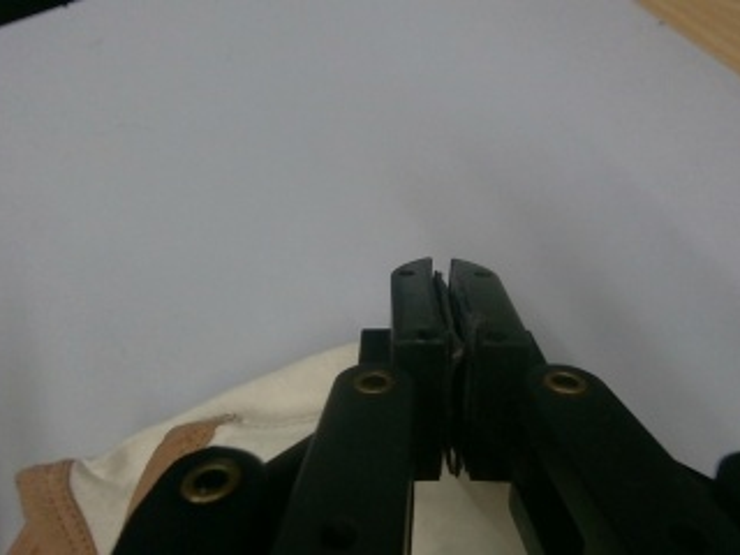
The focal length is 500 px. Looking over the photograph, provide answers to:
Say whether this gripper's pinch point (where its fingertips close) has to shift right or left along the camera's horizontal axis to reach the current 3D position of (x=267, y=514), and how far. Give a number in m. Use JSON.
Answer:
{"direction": "left", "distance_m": 0.026}

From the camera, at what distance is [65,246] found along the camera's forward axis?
0.643ft

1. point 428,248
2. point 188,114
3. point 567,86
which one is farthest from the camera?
point 188,114

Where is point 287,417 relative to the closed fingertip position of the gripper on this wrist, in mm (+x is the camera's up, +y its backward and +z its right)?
(-31, -30, -36)

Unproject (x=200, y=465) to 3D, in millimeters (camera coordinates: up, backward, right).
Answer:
(-23, -63, -21)

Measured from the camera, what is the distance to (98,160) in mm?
219

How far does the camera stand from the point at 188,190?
0.664ft

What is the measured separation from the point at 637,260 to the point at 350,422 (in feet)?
0.432

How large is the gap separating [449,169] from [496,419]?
128 mm

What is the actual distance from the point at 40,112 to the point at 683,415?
11.35 inches

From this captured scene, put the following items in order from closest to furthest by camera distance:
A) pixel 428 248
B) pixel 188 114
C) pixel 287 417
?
pixel 287 417 < pixel 428 248 < pixel 188 114

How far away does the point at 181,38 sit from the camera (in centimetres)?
25.7

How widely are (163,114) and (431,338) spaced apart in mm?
197

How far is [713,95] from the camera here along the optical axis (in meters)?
0.192

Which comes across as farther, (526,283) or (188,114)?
(188,114)

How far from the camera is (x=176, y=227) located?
0.634ft

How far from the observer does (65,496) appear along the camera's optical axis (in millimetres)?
144

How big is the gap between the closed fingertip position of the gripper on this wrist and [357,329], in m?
0.052

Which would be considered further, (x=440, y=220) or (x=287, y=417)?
(x=440, y=220)

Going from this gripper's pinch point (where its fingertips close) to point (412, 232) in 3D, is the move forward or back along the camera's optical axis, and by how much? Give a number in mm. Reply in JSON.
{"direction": "forward", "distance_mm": 66}

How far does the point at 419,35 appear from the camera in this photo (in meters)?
0.233

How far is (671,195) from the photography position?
17.1 cm

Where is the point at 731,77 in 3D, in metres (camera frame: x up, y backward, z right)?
(0.081, -0.197, 0.147)

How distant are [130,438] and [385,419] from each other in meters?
0.115

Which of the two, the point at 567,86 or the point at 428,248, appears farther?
the point at 567,86

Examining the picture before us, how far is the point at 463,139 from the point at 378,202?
4.4cm

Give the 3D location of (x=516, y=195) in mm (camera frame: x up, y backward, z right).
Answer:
(30, -180, 53)
